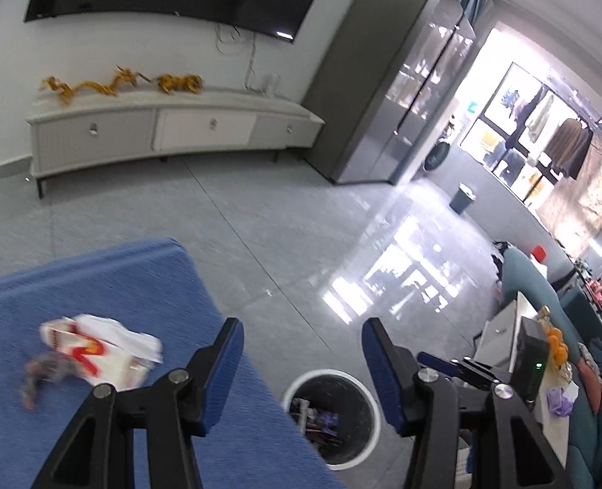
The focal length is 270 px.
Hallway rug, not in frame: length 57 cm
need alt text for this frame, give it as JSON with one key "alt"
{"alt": "Living room with a grey tiled floor, seen past two black robot arms, with clothes hanging by a bright window"}

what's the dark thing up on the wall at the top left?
a wall-mounted TV

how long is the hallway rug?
The hallway rug is 57 cm long.

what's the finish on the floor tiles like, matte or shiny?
shiny, with window reflections

How much farther from the viewer is the point at (329,68) than the white TV cabinet near (166,127) (meters)?
0.54 m.

Not the pixel distance, the real one: how far is the cluttered side table near (500,334) from the white-rimmed trash bin near (334,419) (meters)?
0.87 m.

Ranking the grey cabinet near (395,86) and the cluttered side table near (500,334) by distance from the camera, which comes out farther?
The grey cabinet.

